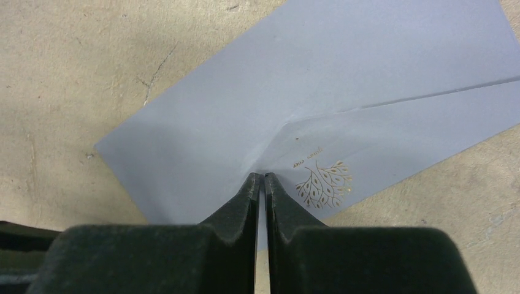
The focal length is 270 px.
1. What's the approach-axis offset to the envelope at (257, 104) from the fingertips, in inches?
1.4
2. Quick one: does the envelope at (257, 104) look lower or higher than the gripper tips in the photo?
higher
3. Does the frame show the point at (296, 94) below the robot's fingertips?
no
